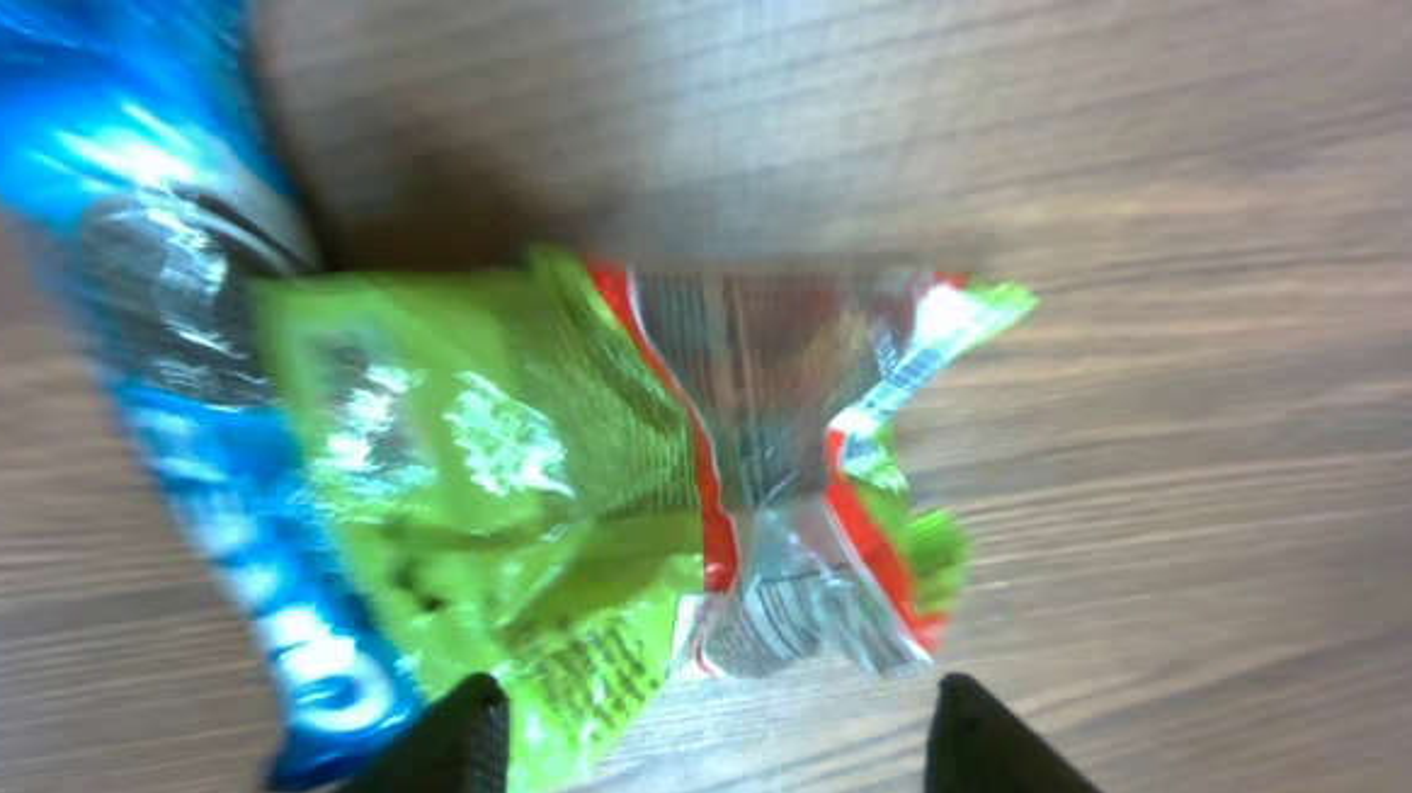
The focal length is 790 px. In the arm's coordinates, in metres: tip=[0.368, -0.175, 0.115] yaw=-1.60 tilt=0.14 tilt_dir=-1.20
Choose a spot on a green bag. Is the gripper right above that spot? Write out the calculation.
Green bag: at (510, 510)
Spot straight below the gripper: (647, 425)
Offset right in the picture ≈ -0.032 m
Offset up in the picture ≈ -0.019 m
Picture right, in the arm's axes = (cos(yaw), sin(yaw)) = (cos(-1.60), sin(-1.60)) = (-0.029, -1.000)
Picture up, in the arm's axes = (-sin(yaw), cos(yaw)) = (1.000, -0.029)
Move = offset right × picture right + offset up × picture up = -0.032 × (-0.029, -1.000) + (-0.019) × (1.000, -0.029) = (-0.018, 0.033) m
Target = tip + move = (0.368, -0.175) + (-0.018, 0.033) = (0.350, -0.142) m
Length of the move = √((-0.018)² + 0.033²) = 0.038 m
Lined up (within 0.02 m)? 0.038 ≥ 0.02, so no
